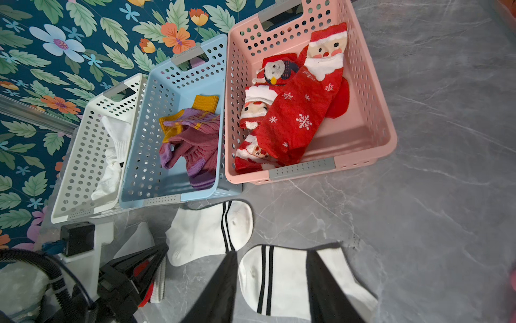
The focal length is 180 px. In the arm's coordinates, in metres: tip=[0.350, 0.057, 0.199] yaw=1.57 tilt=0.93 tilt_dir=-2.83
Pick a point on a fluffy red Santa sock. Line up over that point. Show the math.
Fluffy red Santa sock: at (296, 113)
Going straight down, the gripper lands at: (318, 248)
Error right in the image ≈ -0.007 m
Error up in the image ≈ 0.176 m
Image right, in the arm's axes = (cos(yaw), sin(yaw)) = (cos(1.57), sin(1.57)) = (0.001, 1.000)
Image up, in the arm's axes = (-sin(yaw), cos(yaw)) = (-1.000, 0.001)
Move = error right × image right + error up × image up = -0.007 × (0.001, 1.000) + 0.176 × (-1.000, 0.001) = (-0.176, -0.007) m
Goal = tip + move = (0.350, 0.057) + (-0.176, -0.007) = (0.174, 0.050) m
Length of the move = √((-0.176)² + (-0.007)²) = 0.176 m
Lined up to begin with (within 0.02 m)? 0.176 ≥ 0.02, so no
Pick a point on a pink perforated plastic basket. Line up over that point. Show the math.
Pink perforated plastic basket: at (355, 138)
Going straight down, the gripper lands at: (318, 248)
Error right in the image ≈ 0.071 m
Error up in the image ≈ 0.146 m
Image right, in the arm's axes = (cos(yaw), sin(yaw)) = (cos(1.57), sin(1.57)) = (0.001, 1.000)
Image up, in the arm's axes = (-sin(yaw), cos(yaw)) = (-1.000, 0.001)
Move = error right × image right + error up × image up = 0.071 × (0.001, 1.000) + 0.146 × (-1.000, 0.001) = (-0.146, 0.071) m
Goal = tip + move = (0.350, 0.057) + (-0.146, 0.071) = (0.204, 0.128) m
Length of the move = √((-0.146)² + 0.071²) = 0.162 m
Lined up to begin with (within 0.02 m)? 0.162 ≥ 0.02, so no
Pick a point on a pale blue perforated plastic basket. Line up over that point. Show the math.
Pale blue perforated plastic basket: at (153, 185)
Going straight down, the gripper lands at: (318, 248)
Error right in the image ≈ -0.315 m
Error up in the image ≈ 0.103 m
Image right, in the arm's axes = (cos(yaw), sin(yaw)) = (cos(1.57), sin(1.57)) = (0.001, 1.000)
Image up, in the arm's axes = (-sin(yaw), cos(yaw)) = (-1.000, 0.001)
Move = error right × image right + error up × image up = -0.315 × (0.001, 1.000) + 0.103 × (-1.000, 0.001) = (-0.103, -0.315) m
Goal = tip + move = (0.350, 0.057) + (-0.103, -0.315) = (0.247, -0.258) m
Length of the move = √((-0.103)² + (-0.315)²) = 0.331 m
Lined up to begin with (within 0.02 m)? 0.331 ≥ 0.02, so no
